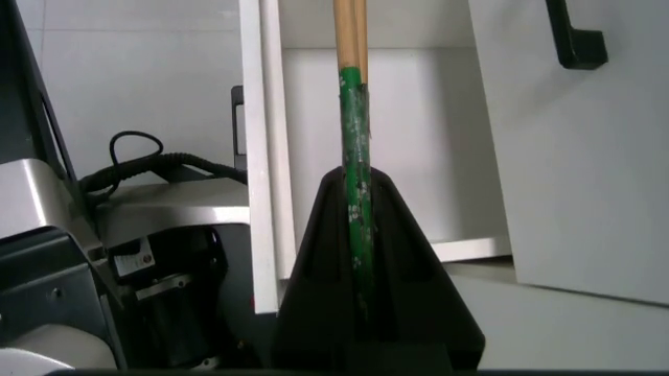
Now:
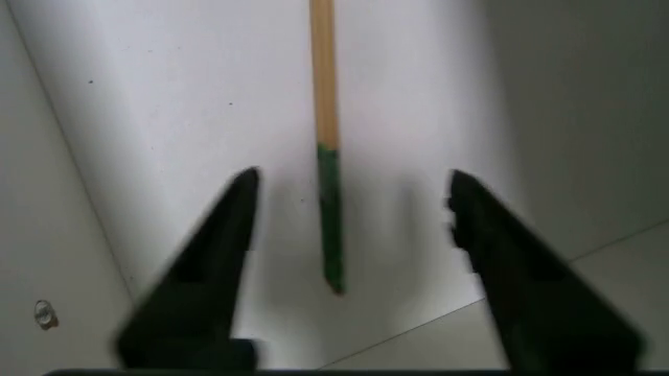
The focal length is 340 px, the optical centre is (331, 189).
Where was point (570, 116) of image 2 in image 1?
[487, 166]
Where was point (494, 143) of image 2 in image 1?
[451, 170]
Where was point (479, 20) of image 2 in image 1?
[450, 122]
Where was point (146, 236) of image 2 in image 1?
[306, 172]
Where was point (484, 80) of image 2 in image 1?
[449, 144]
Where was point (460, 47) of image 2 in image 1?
[441, 130]
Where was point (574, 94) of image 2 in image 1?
[490, 158]
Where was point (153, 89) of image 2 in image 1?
[324, 122]
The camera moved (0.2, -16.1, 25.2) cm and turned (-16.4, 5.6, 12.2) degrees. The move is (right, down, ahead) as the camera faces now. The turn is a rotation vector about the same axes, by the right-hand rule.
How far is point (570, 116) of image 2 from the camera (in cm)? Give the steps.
Match in image 1: (487, 166)
Lens distortion: small
Without the rotation = (487, 166) rotated by (16.4, -5.6, -12.2) degrees = (439, 36)
Disparity in x = 439 - 570 = -131 px
Pixels from centre = 439 - 331 = 108 px
Depth = (focal length × move right - pixels from centre × move ahead) / disparity = (340 × 0.2 - 108 × 25.2) / (-131) = (68 - 2721.6) / (-131) = -2653.6 / (-131) = 20.3 cm
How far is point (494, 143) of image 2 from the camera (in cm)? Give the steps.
Match in image 1: (451, 170)
Lens distortion: small
Without the rotation = (451, 170) rotated by (16.4, -5.6, -12.2) degrees = (404, 48)
Disparity in y = 48 - 143 = -95 px
Pixels from centre = 48 - 189 = -141 px
Depth = (focal length × move down - pixels from centre × move ahead) / disparity = (340 × (-16.1) - (-141) × 25.2) / (-95) = (-5474 - (-3553.2)) / (-95) = -1920.8 / (-95) = 20.2 cm
